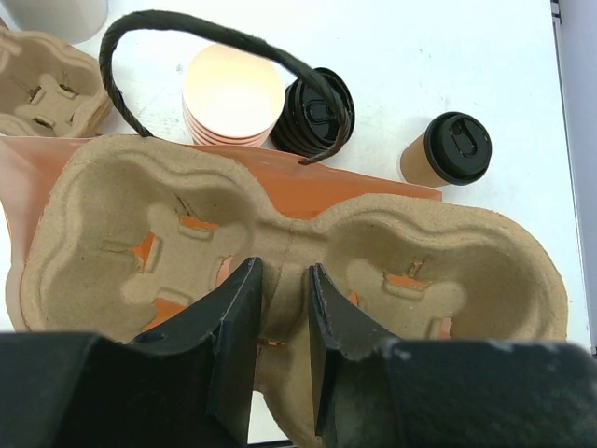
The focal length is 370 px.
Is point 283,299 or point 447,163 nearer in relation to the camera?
point 283,299

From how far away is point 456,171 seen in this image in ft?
1.368

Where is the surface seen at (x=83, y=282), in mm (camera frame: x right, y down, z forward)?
(-89, 23, 152)

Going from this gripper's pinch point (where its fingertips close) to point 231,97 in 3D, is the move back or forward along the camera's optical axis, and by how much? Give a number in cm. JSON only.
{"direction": "forward", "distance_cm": 16.4}

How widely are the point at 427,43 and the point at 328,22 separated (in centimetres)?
16.2

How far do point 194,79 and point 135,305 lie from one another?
0.213 m

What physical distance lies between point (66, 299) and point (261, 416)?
13.12 inches

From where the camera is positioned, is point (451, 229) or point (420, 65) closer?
point (451, 229)

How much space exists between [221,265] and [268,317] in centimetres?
3.6

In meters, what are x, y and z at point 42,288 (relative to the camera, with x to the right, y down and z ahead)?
(-0.098, 0.023, 0.140)

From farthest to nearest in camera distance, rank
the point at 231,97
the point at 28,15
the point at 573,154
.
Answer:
the point at 573,154 → the point at 28,15 → the point at 231,97

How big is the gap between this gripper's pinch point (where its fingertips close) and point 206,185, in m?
0.047

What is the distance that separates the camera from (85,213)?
0.489ft

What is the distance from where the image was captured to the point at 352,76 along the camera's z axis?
20.27 inches

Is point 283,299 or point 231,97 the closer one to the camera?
point 283,299

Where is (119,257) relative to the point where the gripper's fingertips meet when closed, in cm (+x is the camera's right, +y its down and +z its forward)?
(-7.4, -0.4, 1.4)

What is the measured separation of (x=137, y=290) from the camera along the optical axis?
0.166m

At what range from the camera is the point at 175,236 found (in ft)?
0.557

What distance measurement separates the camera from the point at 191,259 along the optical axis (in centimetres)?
16.8

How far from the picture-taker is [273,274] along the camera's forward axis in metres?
0.147

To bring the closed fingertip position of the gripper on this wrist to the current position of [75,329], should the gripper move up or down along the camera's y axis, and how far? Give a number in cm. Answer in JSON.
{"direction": "down", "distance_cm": 2.5}

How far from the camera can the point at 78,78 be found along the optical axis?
37.0 cm

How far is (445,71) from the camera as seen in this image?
562 mm

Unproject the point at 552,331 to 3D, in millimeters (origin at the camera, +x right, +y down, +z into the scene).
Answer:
(94, 38, 133)

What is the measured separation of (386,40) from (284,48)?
0.525 feet

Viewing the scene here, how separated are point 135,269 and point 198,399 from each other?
4.85 inches

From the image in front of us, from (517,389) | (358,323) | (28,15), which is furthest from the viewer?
(28,15)
